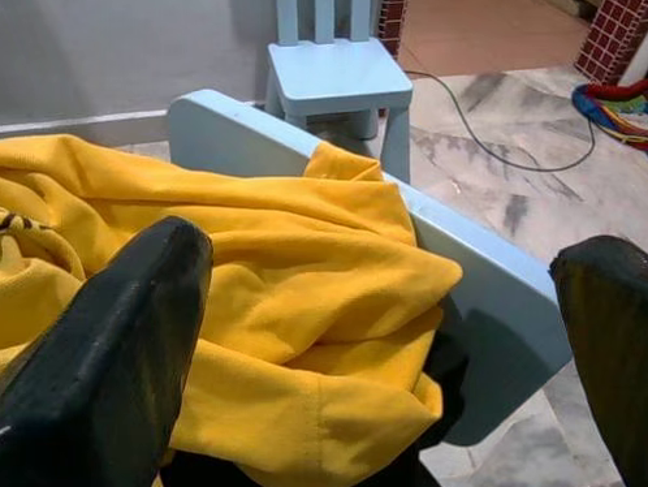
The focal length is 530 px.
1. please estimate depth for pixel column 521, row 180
Roughly 135.8 centimetres from the viewpoint.
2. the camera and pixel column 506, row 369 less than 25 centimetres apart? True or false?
False
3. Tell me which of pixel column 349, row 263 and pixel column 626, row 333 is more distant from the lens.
Probably pixel column 349, row 263.
